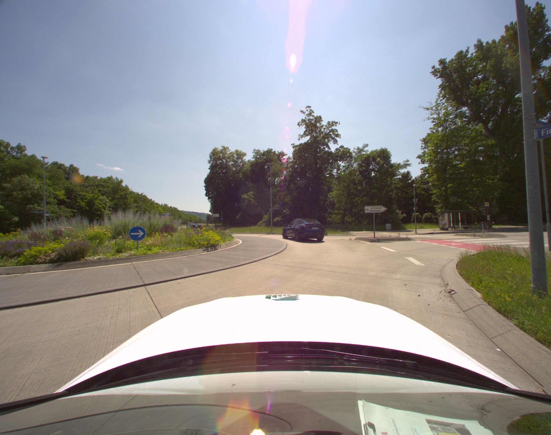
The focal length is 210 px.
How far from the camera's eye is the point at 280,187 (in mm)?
42083

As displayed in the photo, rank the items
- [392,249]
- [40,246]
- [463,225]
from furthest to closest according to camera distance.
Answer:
[463,225] → [392,249] → [40,246]

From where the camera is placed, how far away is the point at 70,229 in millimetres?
11623

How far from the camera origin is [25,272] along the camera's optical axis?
576 centimetres

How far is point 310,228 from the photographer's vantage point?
530 inches

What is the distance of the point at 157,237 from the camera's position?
10.3 metres

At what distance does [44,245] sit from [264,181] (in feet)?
166

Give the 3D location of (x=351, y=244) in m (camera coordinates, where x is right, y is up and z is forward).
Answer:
(4.32, -1.64, 12.31)

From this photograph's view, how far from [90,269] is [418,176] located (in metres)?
59.3

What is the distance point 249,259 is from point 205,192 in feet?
170

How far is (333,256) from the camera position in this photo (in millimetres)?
8298

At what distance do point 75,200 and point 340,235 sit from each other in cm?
5546

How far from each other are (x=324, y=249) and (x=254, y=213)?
39.1 metres

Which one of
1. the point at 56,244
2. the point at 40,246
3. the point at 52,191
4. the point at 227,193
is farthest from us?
the point at 227,193

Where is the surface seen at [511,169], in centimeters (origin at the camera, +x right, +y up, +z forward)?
(3711, 733, 3290)

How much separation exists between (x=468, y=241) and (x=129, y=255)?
18.4 metres

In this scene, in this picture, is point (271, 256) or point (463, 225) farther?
point (463, 225)

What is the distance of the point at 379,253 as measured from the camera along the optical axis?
30.2 feet

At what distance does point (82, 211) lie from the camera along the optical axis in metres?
43.0

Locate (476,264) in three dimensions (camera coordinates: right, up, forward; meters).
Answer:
(5.52, -1.33, 5.76)

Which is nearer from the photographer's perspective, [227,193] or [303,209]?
[303,209]

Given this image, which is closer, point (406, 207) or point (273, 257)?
point (273, 257)

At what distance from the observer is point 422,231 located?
76.0ft
